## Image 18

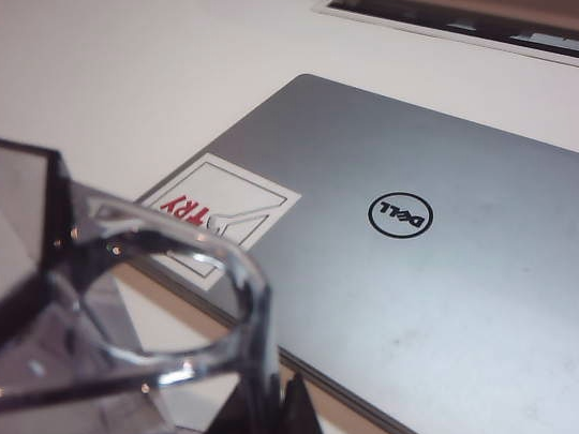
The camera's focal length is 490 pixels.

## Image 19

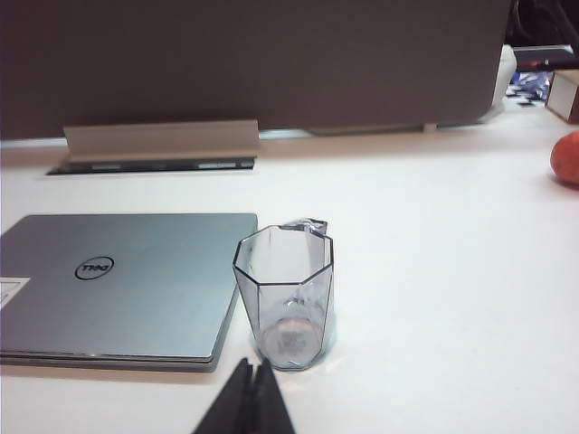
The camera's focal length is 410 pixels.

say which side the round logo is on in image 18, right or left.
right

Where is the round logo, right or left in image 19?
left

